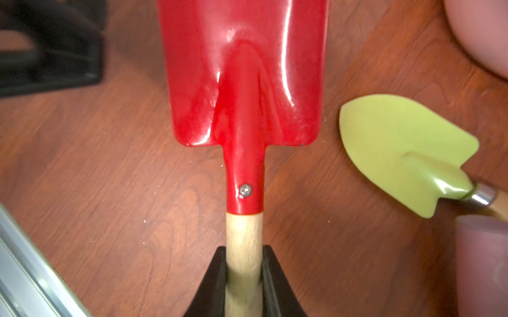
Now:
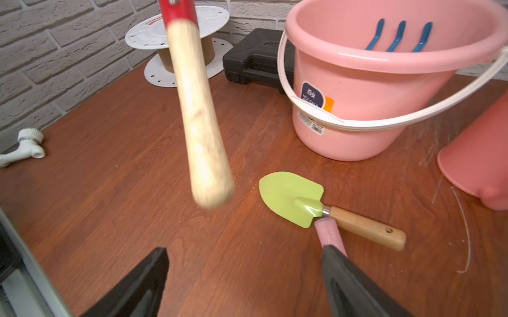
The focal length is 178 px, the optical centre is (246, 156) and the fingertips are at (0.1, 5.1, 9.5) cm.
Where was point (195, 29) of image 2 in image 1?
out of view
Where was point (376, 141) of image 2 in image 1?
out of view
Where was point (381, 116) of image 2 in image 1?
out of view
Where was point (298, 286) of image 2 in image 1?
[384, 297]
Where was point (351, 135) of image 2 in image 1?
out of view
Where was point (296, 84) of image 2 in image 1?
out of view
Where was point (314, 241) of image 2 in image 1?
[426, 235]
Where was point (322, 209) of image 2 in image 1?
[472, 190]
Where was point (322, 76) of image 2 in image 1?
out of view
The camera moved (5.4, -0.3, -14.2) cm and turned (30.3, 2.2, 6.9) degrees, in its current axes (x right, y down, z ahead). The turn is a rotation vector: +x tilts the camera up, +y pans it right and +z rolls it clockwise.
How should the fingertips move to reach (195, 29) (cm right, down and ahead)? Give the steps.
Same point in image 1: out of view, so can't triangulate
Depth ≈ 9.6 cm
Right of the camera ≈ -2.7 cm
Down from the camera ≈ -6.4 cm
Offset = (right, down, depth) − fingertips = (-2.7, -6.4, 9.6) − (0.1, 5.1, 9.5) = (-2.8, -11.5, 0.1) cm
Between the fingers? no
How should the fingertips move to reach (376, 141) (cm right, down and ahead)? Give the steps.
Same point in image 1: out of view, so can't triangulate
Depth ≈ 25.4 cm
Right of the camera = (x − centre x) × depth ÷ focal length = (376 − 246) × 25.4 ÷ 178 = 18.6 cm
Down from the camera = (y − centre y) × depth ÷ focal length = (141 − 156) × 25.4 ÷ 178 = -2.1 cm
Offset = (right, down, depth) − fingertips = (18.6, -2.1, 25.4) − (0.1, 5.1, 9.5) = (18.5, -7.2, 15.9) cm
Between the fingers? no
